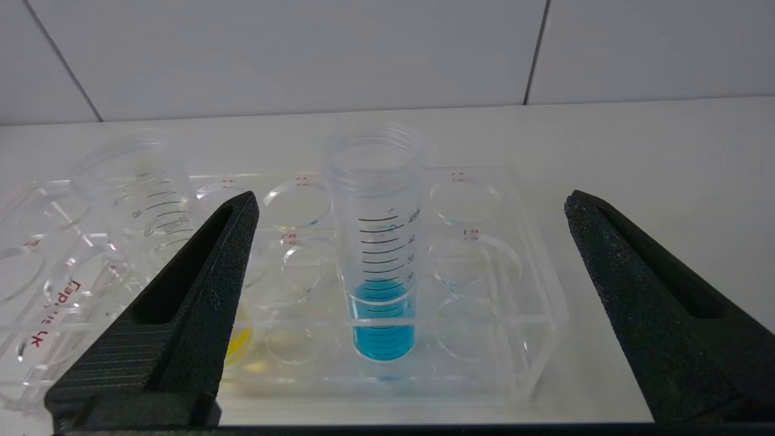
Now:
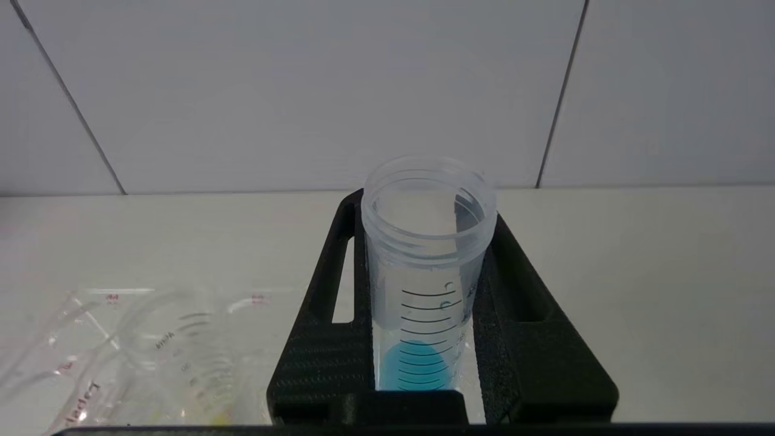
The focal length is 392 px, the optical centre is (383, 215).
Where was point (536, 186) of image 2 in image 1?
[524, 103]
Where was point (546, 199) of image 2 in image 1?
[531, 115]
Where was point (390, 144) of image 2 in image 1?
[372, 57]
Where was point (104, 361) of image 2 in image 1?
[83, 264]
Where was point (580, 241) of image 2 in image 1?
[564, 153]
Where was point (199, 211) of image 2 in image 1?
[178, 131]
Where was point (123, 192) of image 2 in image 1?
[100, 120]
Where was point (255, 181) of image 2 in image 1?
[235, 101]
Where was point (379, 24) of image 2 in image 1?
out of view
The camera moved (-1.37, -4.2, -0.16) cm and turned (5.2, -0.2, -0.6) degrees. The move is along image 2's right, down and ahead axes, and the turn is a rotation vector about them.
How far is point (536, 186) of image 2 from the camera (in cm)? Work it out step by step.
Same point in image 1: (524, 103)
Lens distortion: small
Corrected for the turn = (524, 103) rotated by (-5.2, 0.2, 0.6) degrees = (524, 142)
Disparity in y = 142 - 186 = -44 px
Pixels from centre = 142 - 215 = -73 px
Depth = (focal length * move down - pixels from centre * move ahead) / disparity = (392 * (-4.2) - (-73) * (-0.16)) / (-44) = (-1646.4 - 11.68) / (-44) = -1658.08 / (-44) = 37.7 cm
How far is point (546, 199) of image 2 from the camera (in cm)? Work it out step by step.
Same point in image 1: (531, 115)
Lens distortion: small
Corrected for the turn = (531, 115) rotated by (-5.2, 0.2, 0.6) degrees = (531, 154)
Disparity in y = 154 - 199 = -45 px
Pixels from centre = 154 - 215 = -61 px
Depth = (focal length * move down - pixels from centre * move ahead) / disparity = (392 * (-4.2) - (-61) * (-0.16)) / (-45) = (-1646.4 - 9.76) / (-45) = -1656.16 / (-45) = 36.8 cm
